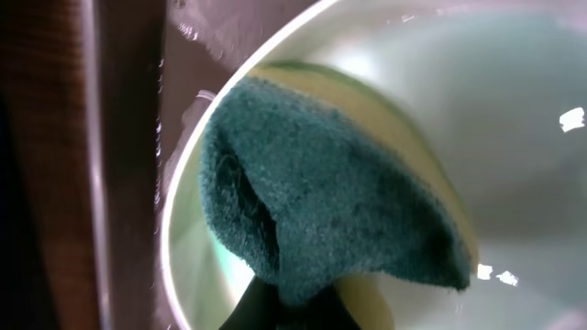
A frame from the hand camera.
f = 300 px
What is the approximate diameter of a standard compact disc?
About 12 centimetres
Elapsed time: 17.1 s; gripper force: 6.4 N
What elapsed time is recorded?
The recorded elapsed time is 17.1 s.
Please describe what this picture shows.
A dark gripper at the bottom edge holds a sponge with a dark green side and a yellowish side against a white, rounded dish, with a dark surface visible to the left.
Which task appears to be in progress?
Wiping or scrubbing a dish
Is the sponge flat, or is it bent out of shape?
The sponge is bent and creased.
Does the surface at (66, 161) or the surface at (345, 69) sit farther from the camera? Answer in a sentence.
The surface at (66, 161) lies farther out.
